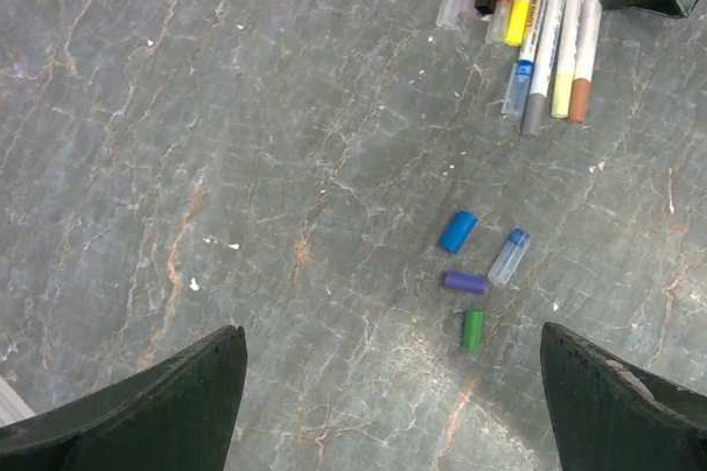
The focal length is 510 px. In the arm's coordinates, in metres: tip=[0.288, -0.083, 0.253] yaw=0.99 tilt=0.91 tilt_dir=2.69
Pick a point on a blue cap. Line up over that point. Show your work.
Blue cap: pixel (463, 223)
Spot straight below the gripper: (444, 301)
Offset right in the image ≈ 0.016 m
Offset up in the image ≈ 0.058 m
Image right, in the arm's axes = (cos(yaw), sin(yaw)) = (cos(0.99), sin(0.99)) = (0.549, 0.836)
Image up, in the arm's axes = (-sin(yaw), cos(yaw)) = (-0.836, 0.549)
Move = offset right · image right + offset up · image up = 0.016 · (0.549, 0.836) + 0.058 · (-0.836, 0.549) = (-0.040, 0.045) m
Target = tip + move = (0.288, -0.083) + (-0.040, 0.045) = (0.248, -0.038) m
Distance to move = √((-0.040)² + 0.045²) = 0.060 m
Already lined up (within 0.02 m)? 0.060 ≥ 0.02, so no
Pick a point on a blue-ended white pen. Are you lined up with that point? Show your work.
Blue-ended white pen: pixel (515, 100)
Spot straight below the gripper: (444, 301)
Offset right in the image ≈ 0.054 m
Offset up in the image ≈ 0.149 m
Image right, in the arm's axes = (cos(yaw), sin(yaw)) = (cos(0.99), sin(0.99)) = (0.549, 0.836)
Image up, in the arm's axes = (-sin(yaw), cos(yaw)) = (-0.836, 0.549)
Move = offset right · image right + offset up · image up = 0.054 · (0.549, 0.836) + 0.149 · (-0.836, 0.549) = (-0.095, 0.127) m
Target = tip + move = (0.288, -0.083) + (-0.095, 0.127) = (0.193, 0.044) m
Distance to move = √((-0.095)² + 0.127²) = 0.159 m
Lined up (within 0.02 m)? 0.159 ≥ 0.02, so no
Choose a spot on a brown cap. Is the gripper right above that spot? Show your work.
Brown cap: pixel (580, 86)
Spot straight below the gripper: (444, 301)
Offset right in the image ≈ 0.101 m
Offset up in the image ≈ 0.156 m
Image right, in the arm's axes = (cos(yaw), sin(yaw)) = (cos(0.99), sin(0.99)) = (0.549, 0.836)
Image up, in the arm's axes = (-sin(yaw), cos(yaw)) = (-0.836, 0.549)
Move = offset right · image right + offset up · image up = 0.101 · (0.549, 0.836) + 0.156 · (-0.836, 0.549) = (-0.075, 0.170) m
Target = tip + move = (0.288, -0.083) + (-0.075, 0.170) = (0.213, 0.087) m
Distance to move = √((-0.075)² + 0.170²) = 0.186 m
Lined up (within 0.02 m)? 0.186 ≥ 0.02, so no
